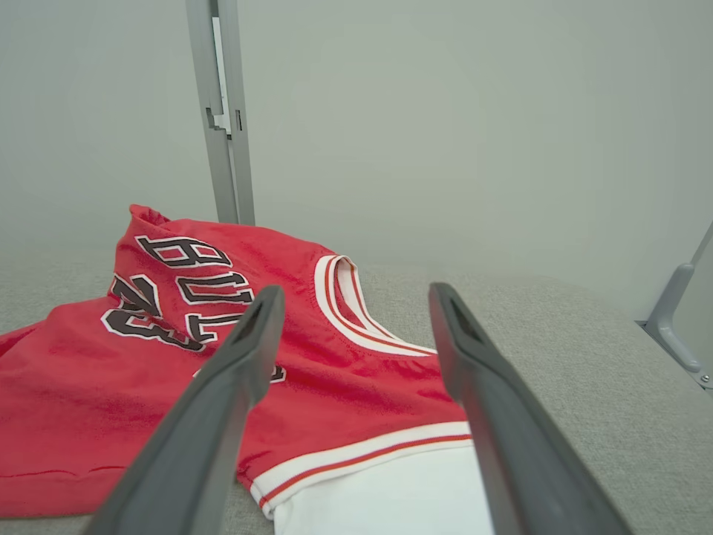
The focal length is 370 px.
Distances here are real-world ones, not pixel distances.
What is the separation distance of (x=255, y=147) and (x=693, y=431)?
2.289ft

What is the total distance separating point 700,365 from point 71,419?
3.786 feet

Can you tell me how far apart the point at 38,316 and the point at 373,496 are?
1.096ft

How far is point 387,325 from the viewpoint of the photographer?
13.59 inches

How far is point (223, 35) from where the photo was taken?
59.2 cm

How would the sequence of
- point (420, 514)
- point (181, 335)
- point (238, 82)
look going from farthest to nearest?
1. point (238, 82)
2. point (181, 335)
3. point (420, 514)

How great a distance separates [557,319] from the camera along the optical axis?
0.388 metres

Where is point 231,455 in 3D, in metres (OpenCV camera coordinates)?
(-0.025, 0.037, 0.070)

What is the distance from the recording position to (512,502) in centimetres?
5.8

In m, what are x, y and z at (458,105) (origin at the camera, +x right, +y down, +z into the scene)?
(0.180, -0.286, 0.648)

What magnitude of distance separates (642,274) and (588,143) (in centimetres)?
35.1

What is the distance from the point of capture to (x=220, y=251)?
0.915 feet

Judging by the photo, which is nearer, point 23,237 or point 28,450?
point 28,450

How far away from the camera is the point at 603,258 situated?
2.633 feet

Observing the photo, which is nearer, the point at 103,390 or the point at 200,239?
the point at 103,390

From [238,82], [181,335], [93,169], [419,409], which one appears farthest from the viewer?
[93,169]

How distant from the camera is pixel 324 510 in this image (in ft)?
0.634

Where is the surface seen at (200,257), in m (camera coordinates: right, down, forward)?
(-0.116, -0.007, 0.267)

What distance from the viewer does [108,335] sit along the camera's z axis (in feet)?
0.847

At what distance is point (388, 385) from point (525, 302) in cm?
23.2

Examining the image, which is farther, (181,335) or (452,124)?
(452,124)

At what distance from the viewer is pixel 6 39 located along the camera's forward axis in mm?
588

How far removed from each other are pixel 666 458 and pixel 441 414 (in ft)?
0.526
